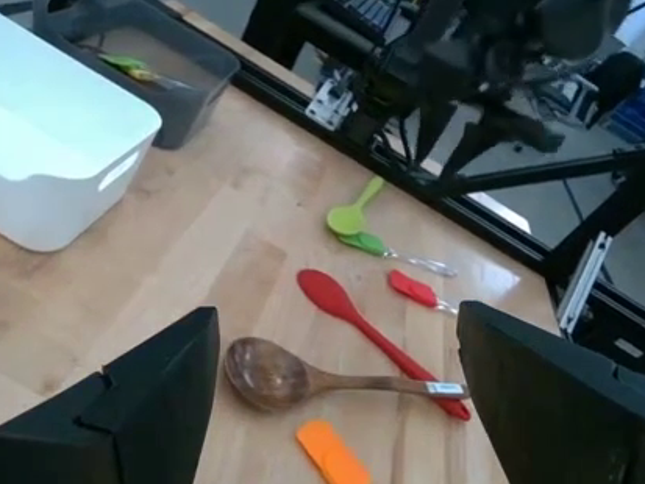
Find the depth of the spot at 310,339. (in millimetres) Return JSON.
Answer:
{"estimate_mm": 436}
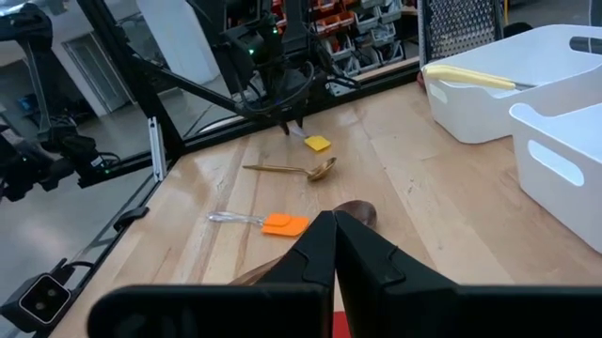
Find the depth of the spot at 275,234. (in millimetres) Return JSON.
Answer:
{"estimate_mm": 365}
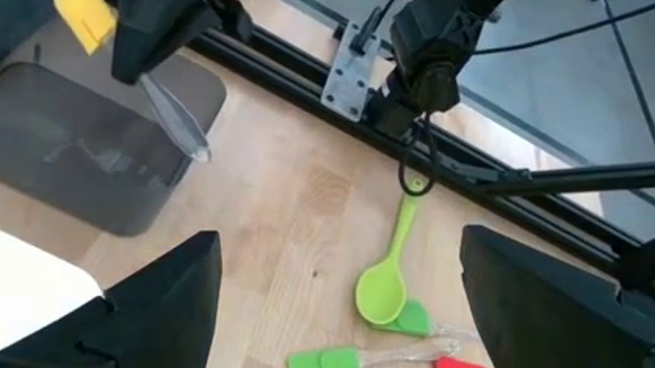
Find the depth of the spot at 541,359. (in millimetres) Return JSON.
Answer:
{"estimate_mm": 82}
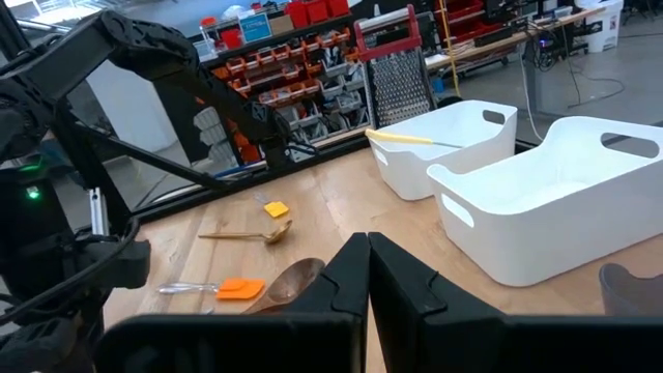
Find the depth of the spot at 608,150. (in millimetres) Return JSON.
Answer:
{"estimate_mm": 355}
